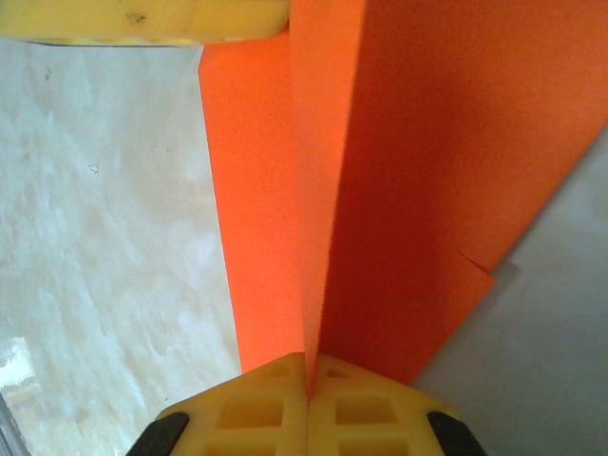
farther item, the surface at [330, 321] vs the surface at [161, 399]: surface at [161, 399]
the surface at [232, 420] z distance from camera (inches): 3
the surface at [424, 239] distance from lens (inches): 3
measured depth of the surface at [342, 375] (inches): 3
